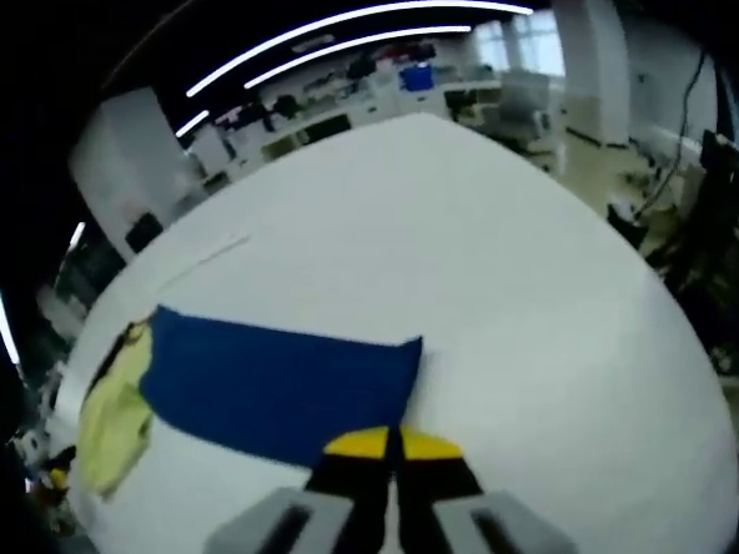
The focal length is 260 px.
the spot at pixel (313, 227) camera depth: 33.6 centimetres
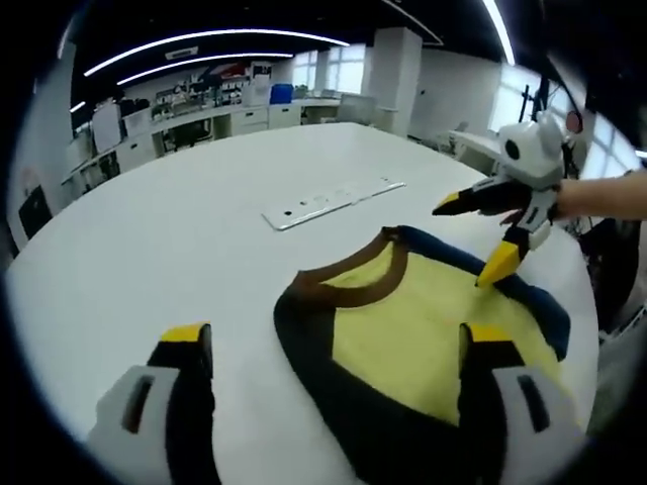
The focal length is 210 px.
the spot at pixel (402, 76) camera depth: 317.6 centimetres
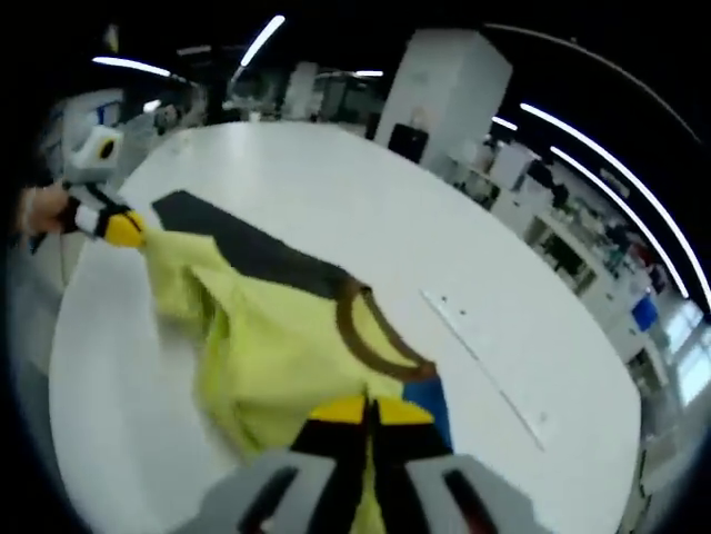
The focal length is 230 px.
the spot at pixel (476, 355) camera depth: 27.2 centimetres
